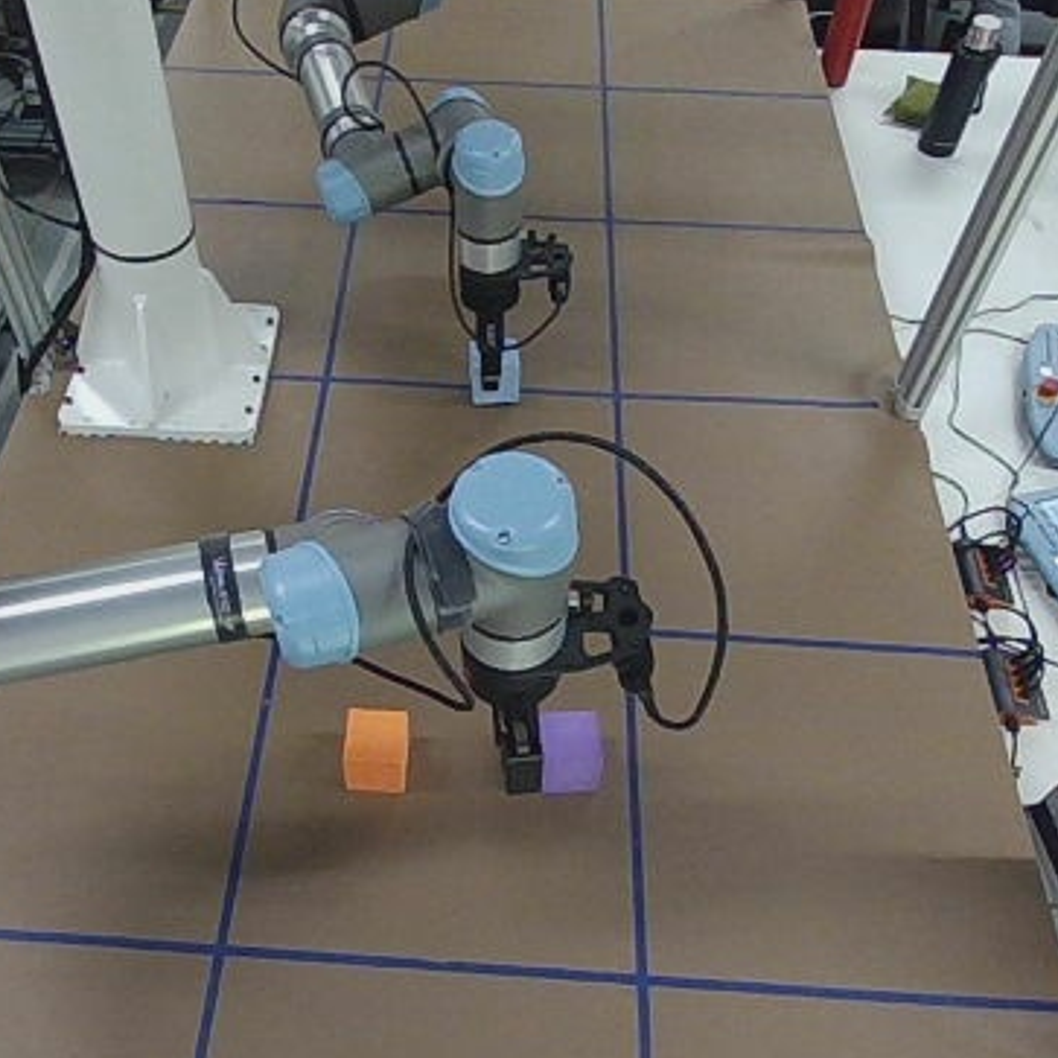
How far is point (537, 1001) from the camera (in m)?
0.99
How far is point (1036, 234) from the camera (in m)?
1.85
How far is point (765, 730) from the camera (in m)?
1.16
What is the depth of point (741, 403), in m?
1.45
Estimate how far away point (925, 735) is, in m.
1.15
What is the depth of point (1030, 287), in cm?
176.6
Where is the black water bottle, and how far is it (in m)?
(954, 103), 1.928 m
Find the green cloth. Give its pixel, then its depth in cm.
(919, 94), 202.9 cm
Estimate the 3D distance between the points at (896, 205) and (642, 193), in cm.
49.9
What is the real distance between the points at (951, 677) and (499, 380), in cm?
65.4
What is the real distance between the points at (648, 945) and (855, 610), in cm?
49.3
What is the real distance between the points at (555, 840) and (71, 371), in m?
0.92
